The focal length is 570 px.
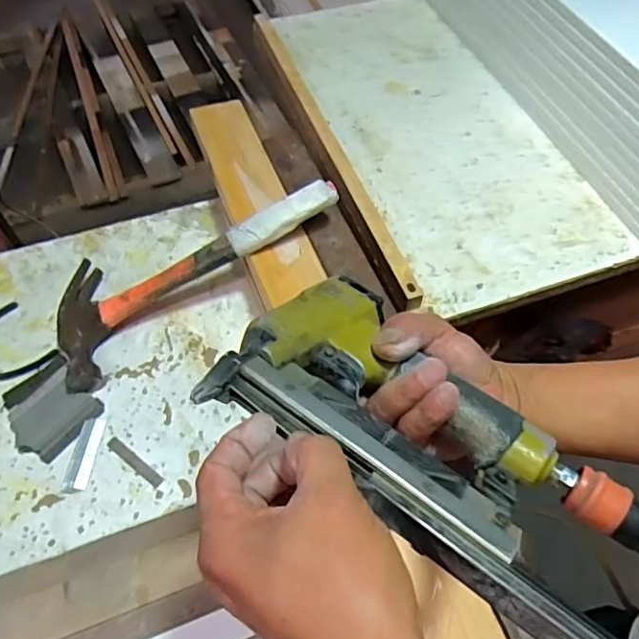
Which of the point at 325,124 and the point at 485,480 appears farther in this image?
the point at 325,124

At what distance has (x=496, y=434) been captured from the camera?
0.307 m

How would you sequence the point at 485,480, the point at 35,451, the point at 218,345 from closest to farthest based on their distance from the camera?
1. the point at 485,480
2. the point at 35,451
3. the point at 218,345

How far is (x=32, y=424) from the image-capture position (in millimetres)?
507

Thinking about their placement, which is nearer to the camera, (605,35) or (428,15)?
(605,35)

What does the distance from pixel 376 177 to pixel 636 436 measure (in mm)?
442

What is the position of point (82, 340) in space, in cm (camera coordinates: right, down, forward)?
(-21.9, 1.9, 52.7)

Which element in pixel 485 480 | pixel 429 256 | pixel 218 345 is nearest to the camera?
pixel 485 480

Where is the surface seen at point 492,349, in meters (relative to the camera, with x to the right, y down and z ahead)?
(0.359, 0.063, 1.182)

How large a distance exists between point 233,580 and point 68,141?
1.731 m

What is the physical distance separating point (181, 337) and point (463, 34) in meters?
0.620

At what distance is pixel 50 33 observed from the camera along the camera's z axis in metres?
1.975

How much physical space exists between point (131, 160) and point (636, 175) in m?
1.411

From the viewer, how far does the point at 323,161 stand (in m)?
0.682

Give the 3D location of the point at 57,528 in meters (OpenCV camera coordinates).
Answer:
(-0.213, 0.169, 0.462)

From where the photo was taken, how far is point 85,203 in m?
1.583

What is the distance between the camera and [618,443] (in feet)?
1.130

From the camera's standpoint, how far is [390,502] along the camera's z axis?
0.823 feet

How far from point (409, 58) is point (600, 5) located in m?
0.254

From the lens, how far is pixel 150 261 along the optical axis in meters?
0.612

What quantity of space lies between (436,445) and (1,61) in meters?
2.204

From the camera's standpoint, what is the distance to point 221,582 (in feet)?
0.686

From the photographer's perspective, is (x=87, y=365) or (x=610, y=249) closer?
(x=87, y=365)
